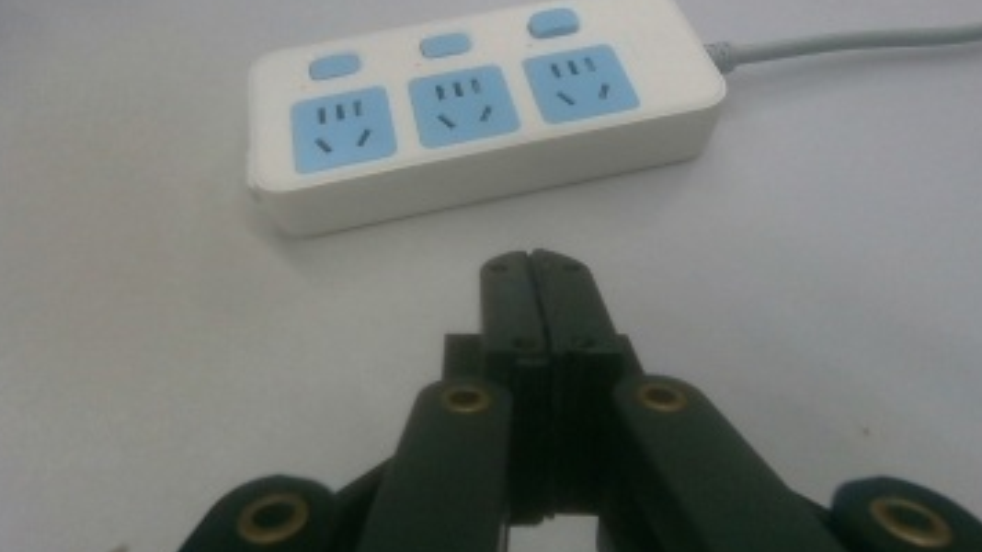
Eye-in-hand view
estimated depth of the power strip = 8.2 inches
physical length of the power strip = 6.5 inches
